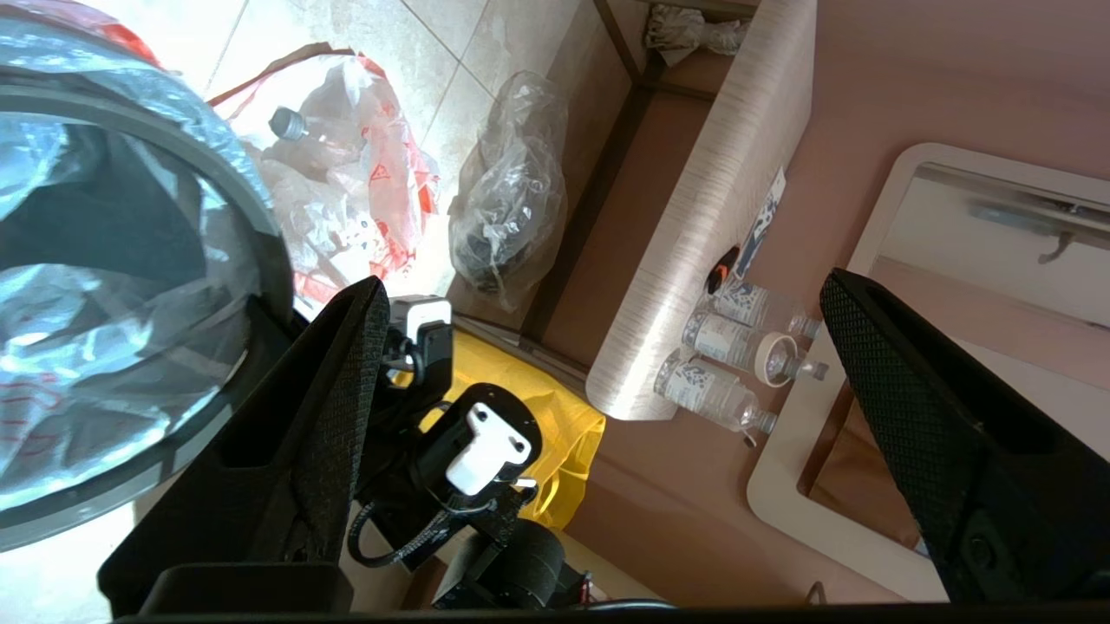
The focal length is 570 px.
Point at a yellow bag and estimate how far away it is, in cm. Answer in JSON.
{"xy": [572, 423], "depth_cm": 82.8}
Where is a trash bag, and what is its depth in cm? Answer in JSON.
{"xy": [506, 226], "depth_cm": 85.3}
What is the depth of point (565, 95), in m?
1.04
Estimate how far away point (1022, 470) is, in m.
0.07
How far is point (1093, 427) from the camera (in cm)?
85.3
